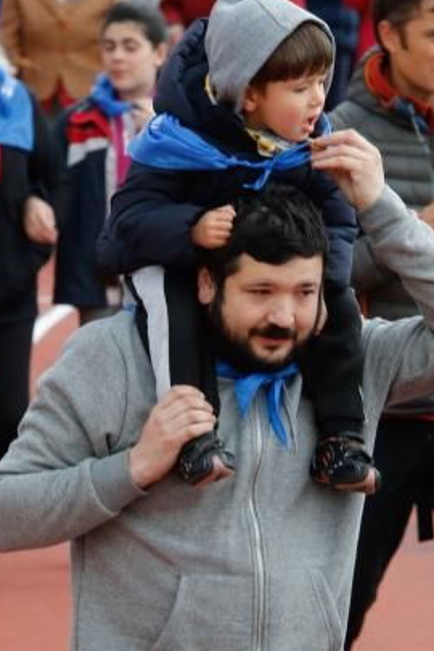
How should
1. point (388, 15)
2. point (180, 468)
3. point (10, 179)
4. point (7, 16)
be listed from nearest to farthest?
point (180, 468), point (388, 15), point (10, 179), point (7, 16)

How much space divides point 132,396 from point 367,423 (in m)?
0.60

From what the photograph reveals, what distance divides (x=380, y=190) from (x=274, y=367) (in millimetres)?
387

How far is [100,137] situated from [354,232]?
10610 mm

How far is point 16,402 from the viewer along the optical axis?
1995 centimetres

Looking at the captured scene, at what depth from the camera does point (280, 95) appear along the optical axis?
961cm

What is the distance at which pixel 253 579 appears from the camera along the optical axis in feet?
31.7

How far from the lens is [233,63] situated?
31.3 feet

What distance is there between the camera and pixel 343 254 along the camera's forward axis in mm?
10031

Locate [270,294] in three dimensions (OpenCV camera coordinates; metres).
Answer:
(0.10, -0.06, 9.60)

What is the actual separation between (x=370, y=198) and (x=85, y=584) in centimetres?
93

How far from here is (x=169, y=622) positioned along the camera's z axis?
31.6 feet

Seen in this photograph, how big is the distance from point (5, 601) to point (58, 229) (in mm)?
1515

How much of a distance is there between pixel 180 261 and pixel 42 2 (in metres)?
19.8

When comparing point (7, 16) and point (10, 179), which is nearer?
point (10, 179)

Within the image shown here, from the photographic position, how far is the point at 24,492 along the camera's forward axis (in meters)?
9.70

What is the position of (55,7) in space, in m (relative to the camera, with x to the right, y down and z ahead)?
(-0.91, -1.80, 29.31)

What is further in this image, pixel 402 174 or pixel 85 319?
pixel 85 319

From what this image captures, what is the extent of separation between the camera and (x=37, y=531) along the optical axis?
31.9ft

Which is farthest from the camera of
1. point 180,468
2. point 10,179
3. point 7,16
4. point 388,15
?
point 7,16

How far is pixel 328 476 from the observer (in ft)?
32.2

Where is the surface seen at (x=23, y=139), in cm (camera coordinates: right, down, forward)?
(-74, -71, 1985)

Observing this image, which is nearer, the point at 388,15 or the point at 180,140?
the point at 180,140
